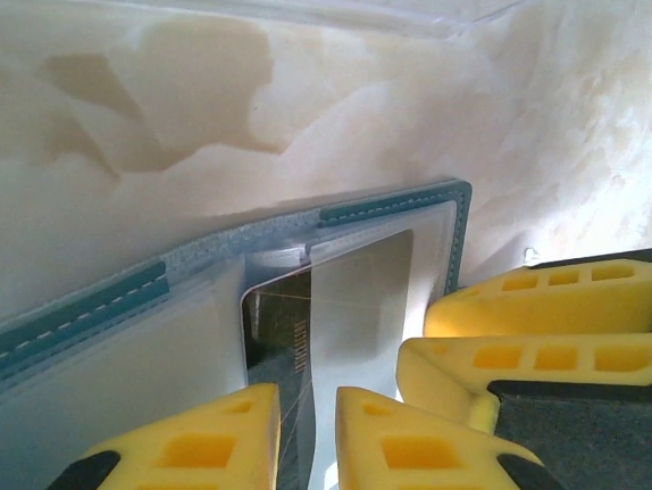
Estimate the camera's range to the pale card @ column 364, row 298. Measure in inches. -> approximately 5.0 inches
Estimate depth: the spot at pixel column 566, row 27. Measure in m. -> approximately 0.146 meters
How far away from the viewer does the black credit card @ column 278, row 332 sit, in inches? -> approximately 4.4 inches
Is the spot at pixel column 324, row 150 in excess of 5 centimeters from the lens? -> yes
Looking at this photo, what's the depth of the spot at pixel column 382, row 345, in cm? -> approximately 13.8 centimeters
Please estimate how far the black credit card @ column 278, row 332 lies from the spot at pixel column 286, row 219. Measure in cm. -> approximately 2.8 centimeters
